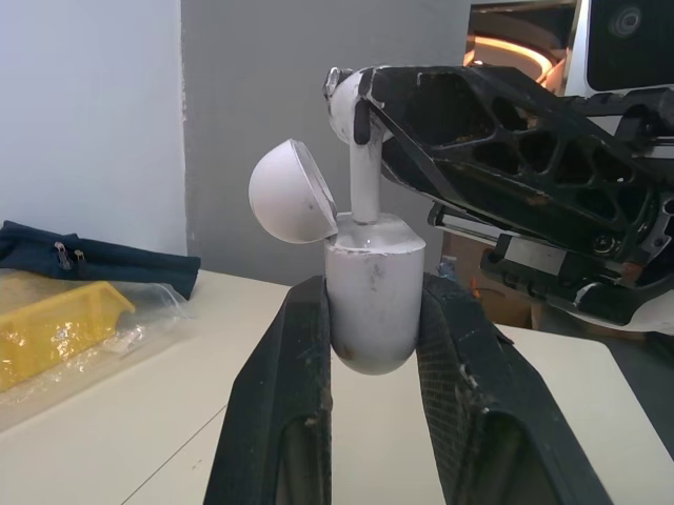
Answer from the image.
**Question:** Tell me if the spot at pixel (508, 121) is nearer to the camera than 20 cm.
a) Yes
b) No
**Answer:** a) Yes

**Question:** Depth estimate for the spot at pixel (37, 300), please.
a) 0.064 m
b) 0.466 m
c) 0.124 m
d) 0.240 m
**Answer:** b) 0.466 m

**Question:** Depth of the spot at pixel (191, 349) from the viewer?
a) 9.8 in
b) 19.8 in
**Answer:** b) 19.8 in

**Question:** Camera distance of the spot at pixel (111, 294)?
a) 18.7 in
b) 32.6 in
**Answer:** a) 18.7 in

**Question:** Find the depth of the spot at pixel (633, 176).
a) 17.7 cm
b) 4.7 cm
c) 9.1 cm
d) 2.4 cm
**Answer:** c) 9.1 cm

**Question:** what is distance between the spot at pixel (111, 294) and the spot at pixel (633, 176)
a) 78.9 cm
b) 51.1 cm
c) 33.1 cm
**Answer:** b) 51.1 cm

